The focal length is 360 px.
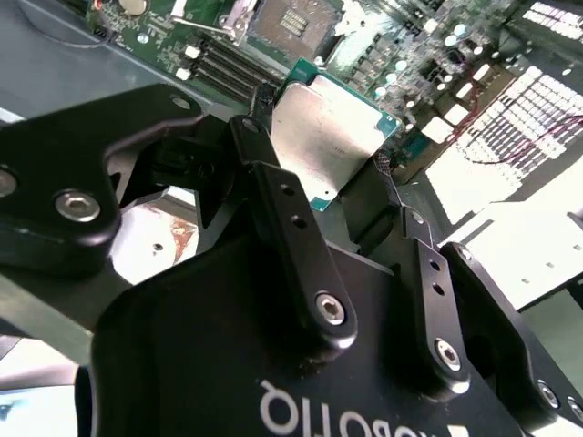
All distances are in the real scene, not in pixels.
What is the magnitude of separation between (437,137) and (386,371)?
0.923 ft

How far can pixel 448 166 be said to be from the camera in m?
0.38

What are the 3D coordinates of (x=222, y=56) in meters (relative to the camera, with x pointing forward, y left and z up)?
(0.302, 0.056, 0.135)

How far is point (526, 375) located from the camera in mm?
91

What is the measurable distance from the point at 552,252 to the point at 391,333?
0.52 metres

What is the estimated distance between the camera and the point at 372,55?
29.7cm

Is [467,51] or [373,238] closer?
[373,238]

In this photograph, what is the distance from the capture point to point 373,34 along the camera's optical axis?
28.9 cm

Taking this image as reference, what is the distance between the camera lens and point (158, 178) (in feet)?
0.35

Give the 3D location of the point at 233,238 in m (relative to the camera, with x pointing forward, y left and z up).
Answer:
(0.084, 0.013, -0.005)

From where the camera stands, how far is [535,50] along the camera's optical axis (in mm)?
265

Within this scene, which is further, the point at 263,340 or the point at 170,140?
the point at 170,140

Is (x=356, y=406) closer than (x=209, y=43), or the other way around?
(x=356, y=406)

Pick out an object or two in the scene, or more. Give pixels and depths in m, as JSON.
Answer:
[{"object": "socket", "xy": [296, 22], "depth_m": 0.285}, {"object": "cpu", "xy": [329, 137], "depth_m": 0.148}]

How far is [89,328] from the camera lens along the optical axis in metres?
0.06

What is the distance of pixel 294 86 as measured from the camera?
0.442ft

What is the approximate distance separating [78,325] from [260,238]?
0.04 m

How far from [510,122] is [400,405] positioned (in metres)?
0.36
